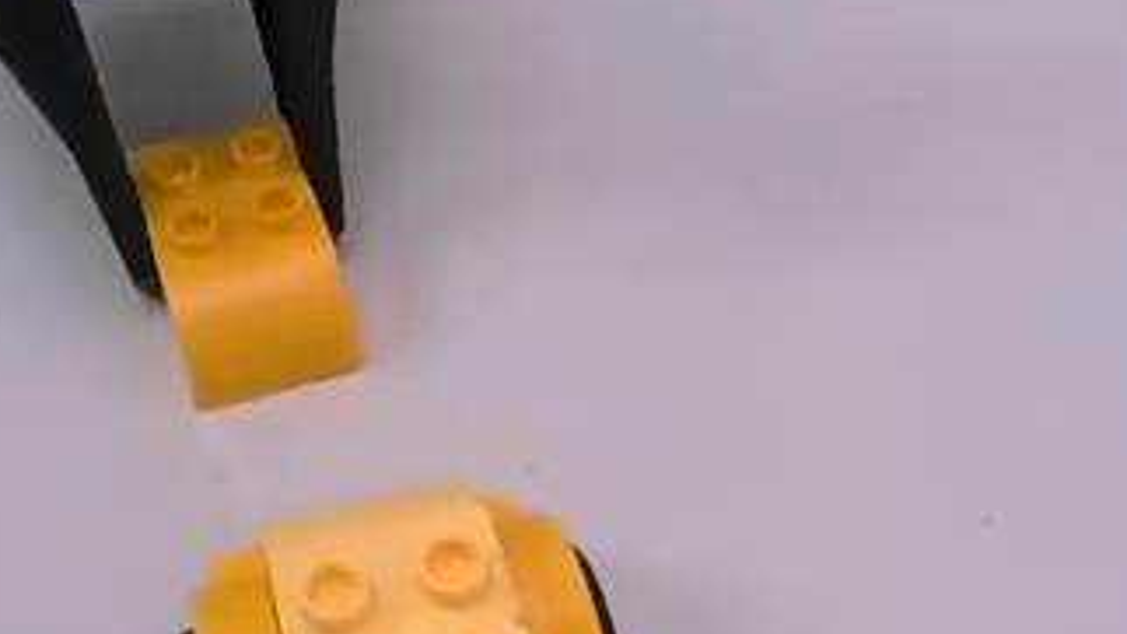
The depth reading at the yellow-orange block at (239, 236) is 25.0 cm.
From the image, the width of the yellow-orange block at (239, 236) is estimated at 3.1 cm.
